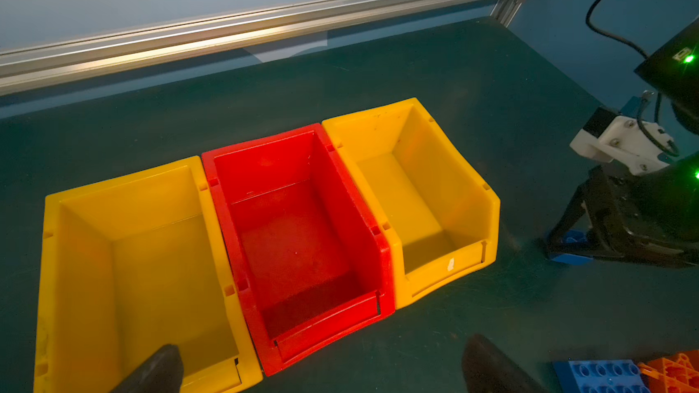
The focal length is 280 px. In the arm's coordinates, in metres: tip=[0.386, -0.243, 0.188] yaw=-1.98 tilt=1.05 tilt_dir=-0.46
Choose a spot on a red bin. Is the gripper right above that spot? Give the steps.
Red bin: pixel (307, 244)
Where the gripper would land: (296, 373)
Offset right in the image ≈ 0.007 m
Offset up in the image ≈ 0.109 m
Image right, in the arm's axes = (cos(yaw), sin(yaw)) = (cos(-1.98), sin(-1.98)) = (-0.398, -0.917)
Image up, in the arm's axes = (-sin(yaw), cos(yaw)) = (0.917, -0.398)
Move = offset right × image right + offset up × image up = 0.007 × (-0.398, -0.917) + 0.109 × (0.917, -0.398) = (0.097, -0.050) m
Target = tip + move = (0.386, -0.243) + (0.097, -0.050) = (0.483, -0.293) m
Distance to move = √(0.097² + (-0.050)²) = 0.109 m
Lined up (within 0.02 m)? 0.109 ≥ 0.02, so no
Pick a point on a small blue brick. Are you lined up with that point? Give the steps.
Small blue brick: pixel (598, 383)
Where the gripper would land: (296, 373)
Offset right in the image ≈ 0.269 m
Offset up in the image ≈ -0.009 m
Image right, in the arm's axes = (cos(yaw), sin(yaw)) = (cos(-1.98), sin(-1.98)) = (-0.398, -0.917)
Image up, in the arm's axes = (-sin(yaw), cos(yaw)) = (0.917, -0.398)
Move = offset right × image right + offset up × image up = 0.269 × (-0.398, -0.917) + (-0.009) × (0.917, -0.398) = (-0.115, -0.243) m
Target = tip + move = (0.386, -0.243) + (-0.115, -0.243) = (0.271, -0.486) m
Distance to move = √((-0.115)² + (-0.243)²) = 0.269 m
Lined up (within 0.02 m)? 0.269 ≥ 0.02, so no
